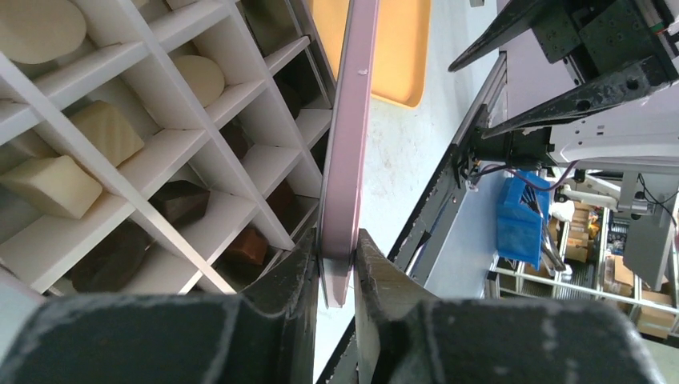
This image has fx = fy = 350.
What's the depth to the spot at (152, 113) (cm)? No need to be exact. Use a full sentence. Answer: From the viewpoint of this photo, the spot at (152, 113) is 16 cm away.
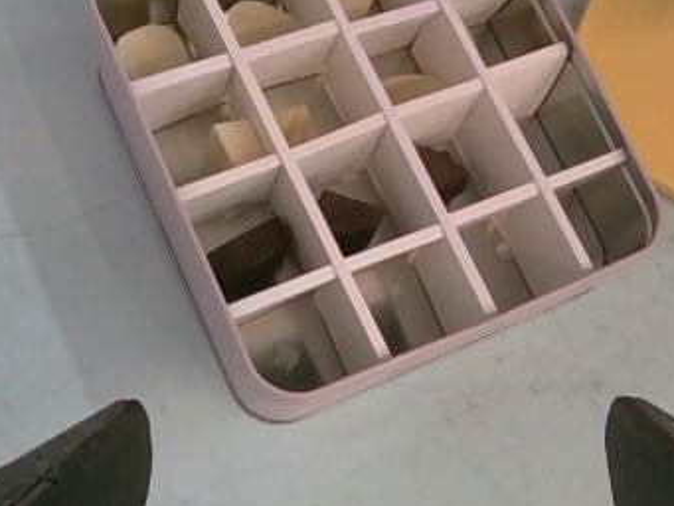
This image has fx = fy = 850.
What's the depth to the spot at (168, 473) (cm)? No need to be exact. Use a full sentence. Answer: From the viewpoint of this photo, the spot at (168, 473) is 33 cm away.
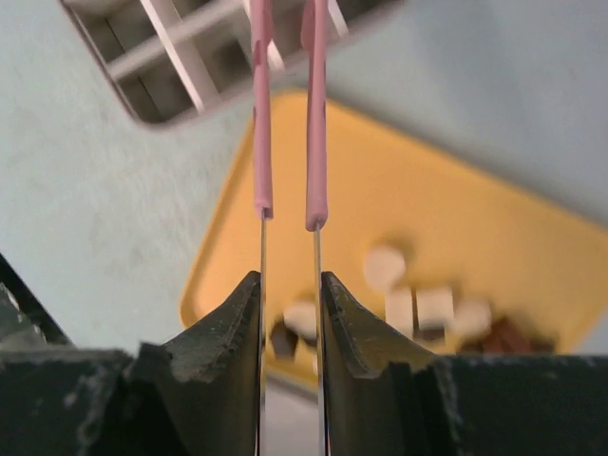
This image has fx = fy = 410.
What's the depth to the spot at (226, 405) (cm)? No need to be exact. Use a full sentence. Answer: From the viewpoint of this photo, the spot at (226, 405) is 7 cm away.
